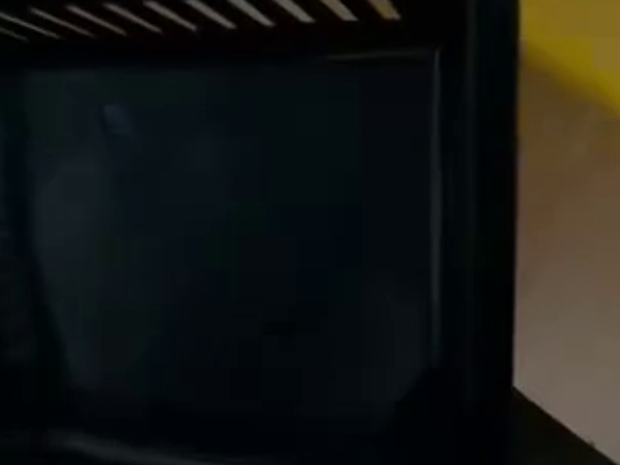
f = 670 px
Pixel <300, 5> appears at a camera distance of 14.2 cm.
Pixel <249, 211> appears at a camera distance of 17.6 cm.
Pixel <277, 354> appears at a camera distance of 17.8 cm.
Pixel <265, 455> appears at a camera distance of 18.2 cm.
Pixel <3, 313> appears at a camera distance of 20.0 cm.
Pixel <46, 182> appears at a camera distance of 19.1 cm.
